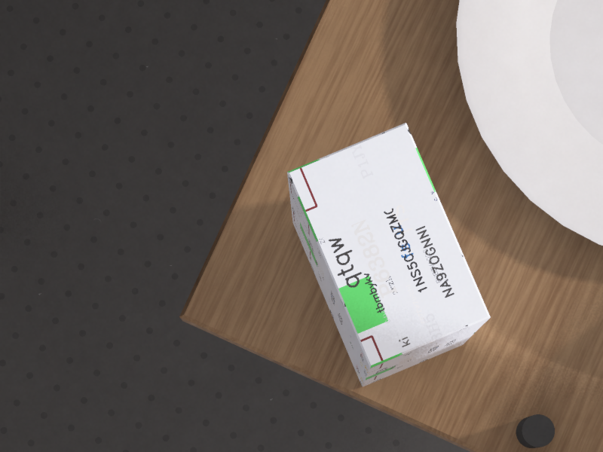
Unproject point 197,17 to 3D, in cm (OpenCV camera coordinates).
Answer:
(-9.7, -19.4, 181.9)

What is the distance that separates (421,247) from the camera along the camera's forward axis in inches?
32.92

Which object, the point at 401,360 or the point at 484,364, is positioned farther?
the point at 484,364

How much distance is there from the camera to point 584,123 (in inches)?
39.69

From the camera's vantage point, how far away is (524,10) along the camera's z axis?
3.317 feet

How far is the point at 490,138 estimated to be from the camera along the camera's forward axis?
989mm

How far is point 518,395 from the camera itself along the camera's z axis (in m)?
0.994

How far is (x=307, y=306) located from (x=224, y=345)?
784 mm

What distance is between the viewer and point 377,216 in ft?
2.750

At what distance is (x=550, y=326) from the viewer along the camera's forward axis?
3.276 feet

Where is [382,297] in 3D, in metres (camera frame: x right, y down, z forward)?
(0.034, 0.031, 0.834)

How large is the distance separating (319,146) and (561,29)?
13.9 cm

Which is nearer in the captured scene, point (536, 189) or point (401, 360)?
point (401, 360)

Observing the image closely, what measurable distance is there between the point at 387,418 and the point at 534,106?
80.2 centimetres

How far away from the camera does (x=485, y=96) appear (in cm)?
99.5

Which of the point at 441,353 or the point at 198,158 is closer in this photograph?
the point at 441,353

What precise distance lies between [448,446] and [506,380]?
780 mm
